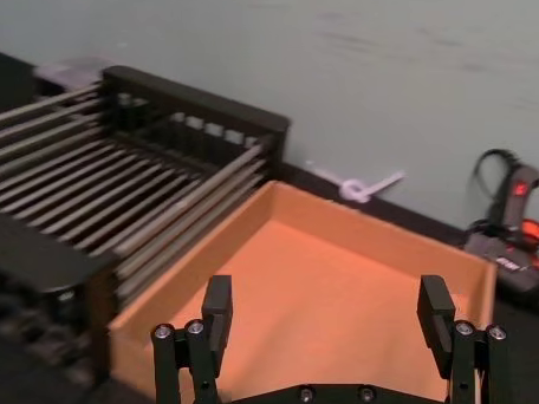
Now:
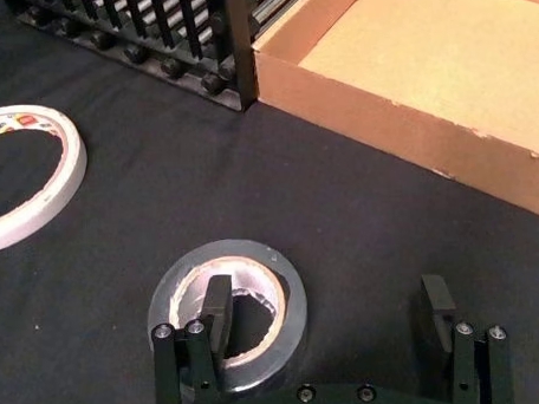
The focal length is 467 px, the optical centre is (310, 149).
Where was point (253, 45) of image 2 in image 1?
[111, 323]
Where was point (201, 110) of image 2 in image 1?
[47, 385]
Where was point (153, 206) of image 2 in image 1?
out of view
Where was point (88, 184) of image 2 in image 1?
out of view
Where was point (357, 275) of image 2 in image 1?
out of view
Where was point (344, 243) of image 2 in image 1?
out of view
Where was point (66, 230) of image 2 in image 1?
out of view
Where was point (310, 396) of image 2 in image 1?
on the gripper
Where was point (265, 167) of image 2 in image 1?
out of view
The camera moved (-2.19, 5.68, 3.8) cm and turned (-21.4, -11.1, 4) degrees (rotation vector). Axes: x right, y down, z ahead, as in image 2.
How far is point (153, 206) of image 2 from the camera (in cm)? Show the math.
Match in image 1: out of view, so can't triangulate
Depth: about 23.6 cm
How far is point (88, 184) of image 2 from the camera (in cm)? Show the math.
Match in image 1: out of view, so can't triangulate
Depth: about 24.5 cm
